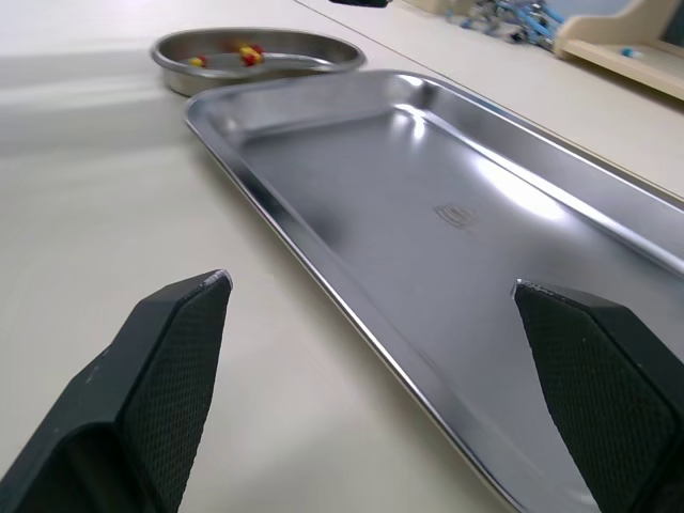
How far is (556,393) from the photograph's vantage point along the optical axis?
85mm

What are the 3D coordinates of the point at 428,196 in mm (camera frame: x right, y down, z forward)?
(50, -37, 247)

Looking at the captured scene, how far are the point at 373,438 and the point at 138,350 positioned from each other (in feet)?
0.306

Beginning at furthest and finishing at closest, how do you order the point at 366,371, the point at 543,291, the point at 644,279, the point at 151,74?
1. the point at 151,74
2. the point at 644,279
3. the point at 366,371
4. the point at 543,291

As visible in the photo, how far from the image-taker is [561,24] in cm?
56.5

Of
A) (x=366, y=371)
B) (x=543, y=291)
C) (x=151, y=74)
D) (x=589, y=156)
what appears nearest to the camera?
(x=543, y=291)

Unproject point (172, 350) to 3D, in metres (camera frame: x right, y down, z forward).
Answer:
(-0.028, 0.015, 0.068)

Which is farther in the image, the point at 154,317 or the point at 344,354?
the point at 344,354

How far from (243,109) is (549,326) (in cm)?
23.8

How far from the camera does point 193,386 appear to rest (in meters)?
0.077

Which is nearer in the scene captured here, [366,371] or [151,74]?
[366,371]

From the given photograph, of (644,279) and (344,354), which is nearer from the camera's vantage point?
(344,354)

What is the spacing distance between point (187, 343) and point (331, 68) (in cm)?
30.2

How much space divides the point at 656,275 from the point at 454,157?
0.449 feet

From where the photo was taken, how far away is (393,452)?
132 millimetres

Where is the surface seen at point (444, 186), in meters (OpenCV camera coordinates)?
(0.062, -0.045, 0.256)

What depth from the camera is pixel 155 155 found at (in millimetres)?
247

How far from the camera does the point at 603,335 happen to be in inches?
2.76

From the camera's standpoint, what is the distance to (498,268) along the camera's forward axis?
0.672ft

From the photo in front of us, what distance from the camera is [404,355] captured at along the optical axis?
132mm

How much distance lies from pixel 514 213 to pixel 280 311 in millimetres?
154

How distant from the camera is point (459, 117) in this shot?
0.314m

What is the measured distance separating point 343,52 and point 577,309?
1.216ft
